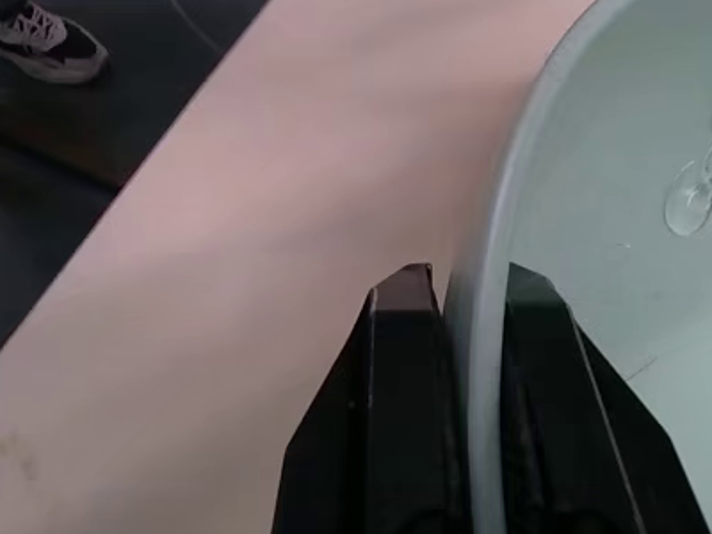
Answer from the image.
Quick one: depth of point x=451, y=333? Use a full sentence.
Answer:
In this image, the depth of point x=451, y=333 is roughly 7.6 cm.
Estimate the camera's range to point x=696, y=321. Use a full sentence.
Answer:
Point x=696, y=321 is at a depth of 13.0 cm.
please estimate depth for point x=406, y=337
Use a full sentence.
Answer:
Looking through the camera, point x=406, y=337 is about 7.2 cm away.
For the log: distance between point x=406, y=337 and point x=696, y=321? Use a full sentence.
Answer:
Point x=406, y=337 and point x=696, y=321 sit about 8.3 cm from each other.
